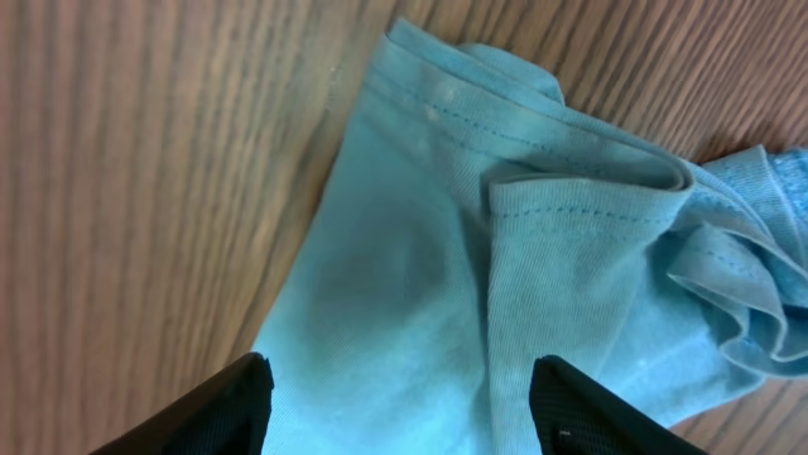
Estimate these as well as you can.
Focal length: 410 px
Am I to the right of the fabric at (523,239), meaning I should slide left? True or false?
false
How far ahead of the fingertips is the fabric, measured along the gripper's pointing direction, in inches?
about 1.3 inches
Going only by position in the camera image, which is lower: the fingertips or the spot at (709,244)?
the fingertips
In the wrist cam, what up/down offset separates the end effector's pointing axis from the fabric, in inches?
up: 0.7 inches
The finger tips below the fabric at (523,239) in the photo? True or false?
true
